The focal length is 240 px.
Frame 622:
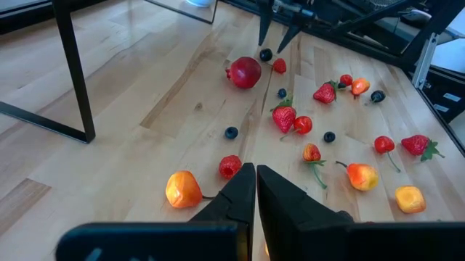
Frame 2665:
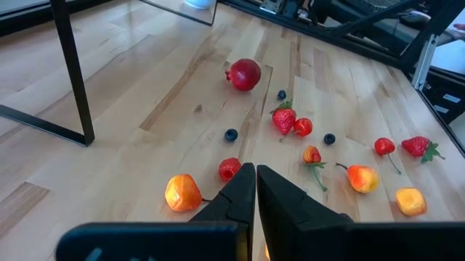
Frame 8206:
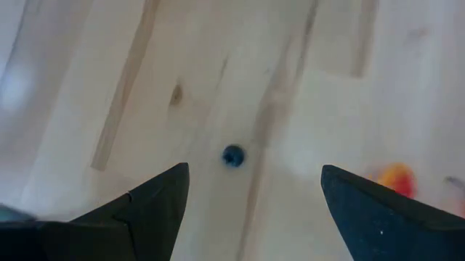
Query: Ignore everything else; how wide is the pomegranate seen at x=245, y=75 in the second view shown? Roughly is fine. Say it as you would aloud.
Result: Forty-eight millimetres
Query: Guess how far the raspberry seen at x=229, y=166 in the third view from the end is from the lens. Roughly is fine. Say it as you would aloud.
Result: Two hundred fifty-one millimetres
